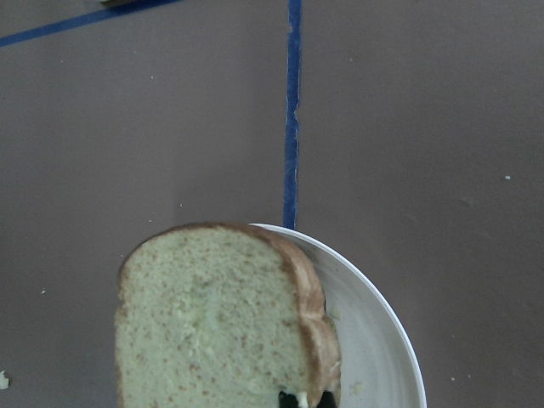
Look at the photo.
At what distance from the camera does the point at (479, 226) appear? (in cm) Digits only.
22.4

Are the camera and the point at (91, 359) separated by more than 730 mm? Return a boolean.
false

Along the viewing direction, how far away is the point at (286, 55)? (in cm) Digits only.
27.6

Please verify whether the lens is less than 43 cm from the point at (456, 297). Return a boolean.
true

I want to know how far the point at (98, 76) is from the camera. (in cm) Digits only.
35.1

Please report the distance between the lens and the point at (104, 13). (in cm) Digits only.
35.1

